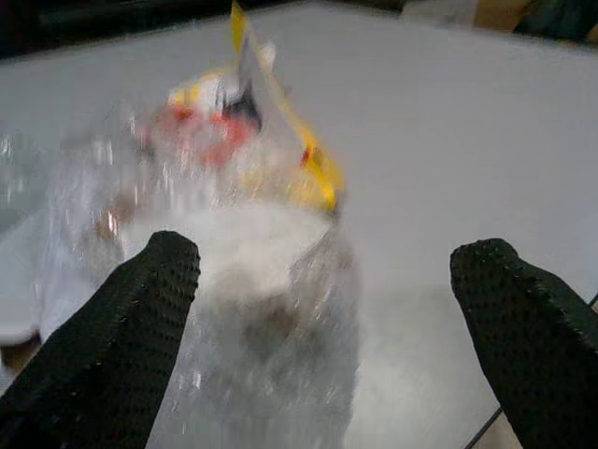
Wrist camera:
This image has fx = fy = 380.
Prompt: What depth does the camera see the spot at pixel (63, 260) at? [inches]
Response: 6.7 inches

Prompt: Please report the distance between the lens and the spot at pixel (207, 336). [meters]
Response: 0.133 meters

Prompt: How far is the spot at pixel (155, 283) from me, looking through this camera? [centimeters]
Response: 7.5 centimeters

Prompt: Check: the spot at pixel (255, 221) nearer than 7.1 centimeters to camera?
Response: no

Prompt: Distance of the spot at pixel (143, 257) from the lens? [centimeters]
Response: 8.2 centimeters

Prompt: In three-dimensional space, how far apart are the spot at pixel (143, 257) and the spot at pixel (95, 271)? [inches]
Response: 3.3 inches

